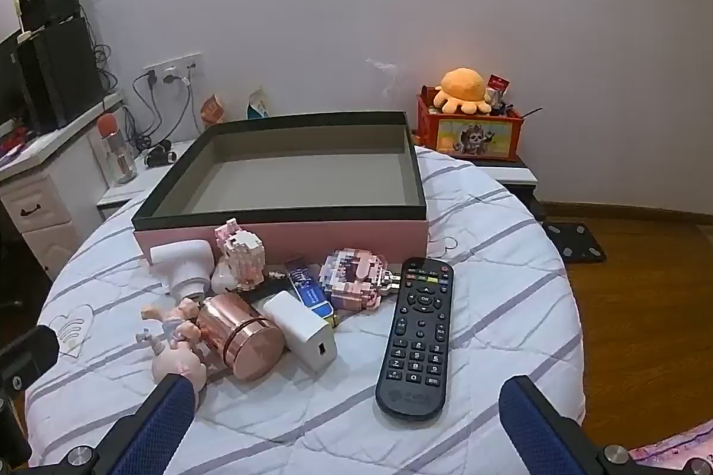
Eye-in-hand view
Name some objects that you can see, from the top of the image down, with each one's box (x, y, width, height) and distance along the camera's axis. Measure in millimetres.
orange octopus plush toy: [434, 68, 57, 47], 983 mm
pink box with black rim: [132, 112, 296, 153], 421 mm
pink figurine: [211, 219, 55, 75], 278 mm
pink figurine: [319, 248, 80, 63], 292 mm
black remote control: [376, 258, 77, 162], 224 mm
blue small packet: [285, 259, 53, 68], 293 mm
white power adapter: [255, 291, 82, 81], 232 mm
rose gold metal jar: [196, 293, 89, 88], 231 mm
pink figurine: [136, 322, 71, 81], 224 mm

